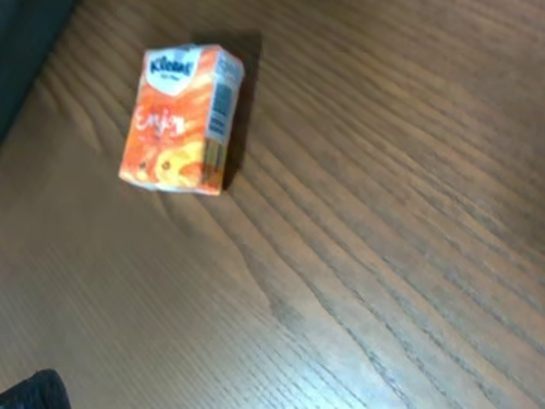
[request] What distance separates the surface at (276, 17) from the camera in centimeters? Leave out the unit.
[reply] 26.7
[request] Which is further off, the surface at (205, 129) or the surface at (89, 343)?
[reply] surface at (89, 343)
[request] Estimate the camera's range to the surface at (107, 403). Give it in centimeters. Leave out the unit.
[reply] 28.4
